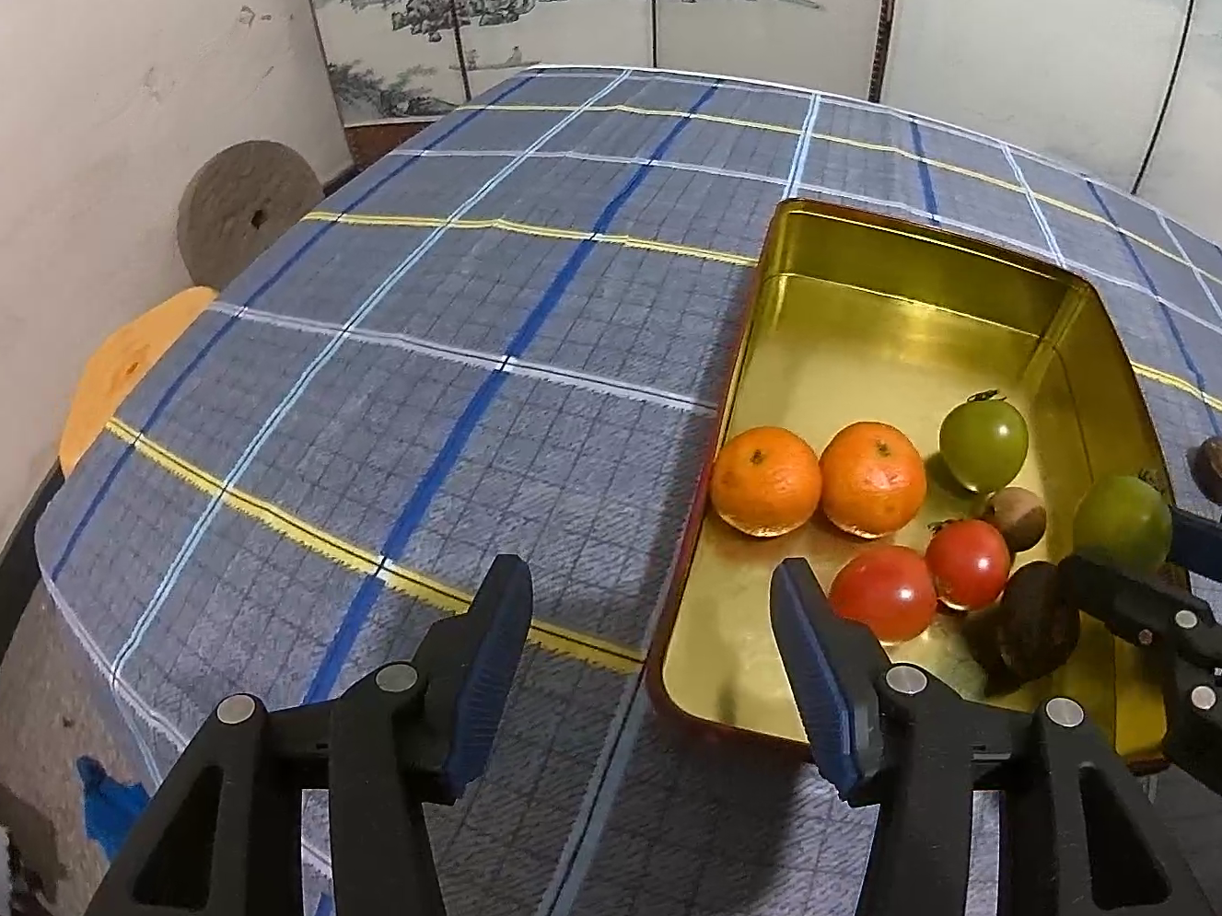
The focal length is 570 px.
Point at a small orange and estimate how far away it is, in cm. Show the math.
Position in the image: (765, 472)
Endpoints: (709, 481), (820, 481)
Span in pixels = 820 − 709 = 111 px
Physical span ≈ 3.7 cm
Distance = focal length × physical span ÷ span in pixels = 570 × 3.7 ÷ 111 = 19.0 cm
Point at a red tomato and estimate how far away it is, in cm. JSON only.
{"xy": [883, 588], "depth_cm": 15.3}
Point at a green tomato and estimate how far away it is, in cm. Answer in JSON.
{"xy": [985, 434], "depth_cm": 18.3}
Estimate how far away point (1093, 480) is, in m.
0.200
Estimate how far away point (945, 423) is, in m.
0.200
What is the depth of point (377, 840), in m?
0.045
